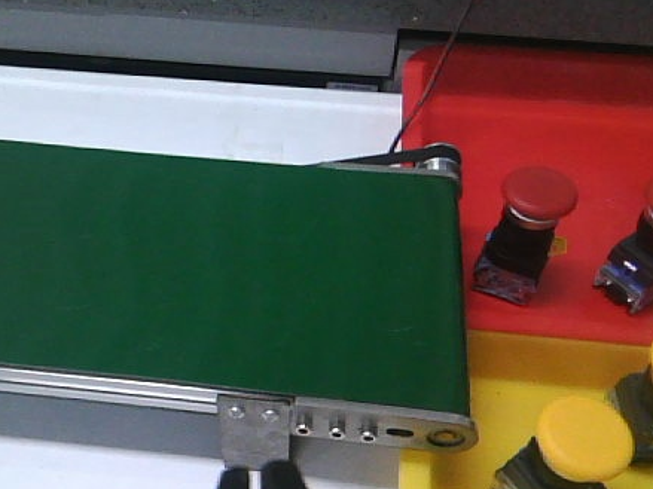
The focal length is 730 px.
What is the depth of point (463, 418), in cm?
31.0
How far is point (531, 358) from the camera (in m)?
0.39
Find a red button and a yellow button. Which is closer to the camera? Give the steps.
Red button: at (540, 192), depth: about 37.7 cm
Yellow button: at (586, 443), depth: about 29.3 cm
Depths: 29.3 < 37.7
Closer to the camera: yellow button
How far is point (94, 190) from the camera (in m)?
0.40
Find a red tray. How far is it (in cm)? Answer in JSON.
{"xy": [616, 121], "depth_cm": 52.3}
